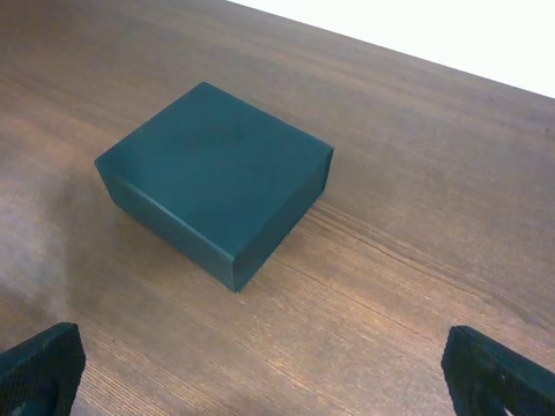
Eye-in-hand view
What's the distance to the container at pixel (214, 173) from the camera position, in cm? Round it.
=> 41 cm
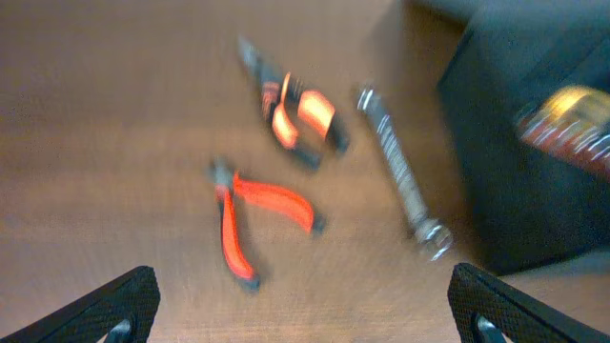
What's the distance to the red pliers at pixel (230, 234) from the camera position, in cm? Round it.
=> 23 cm
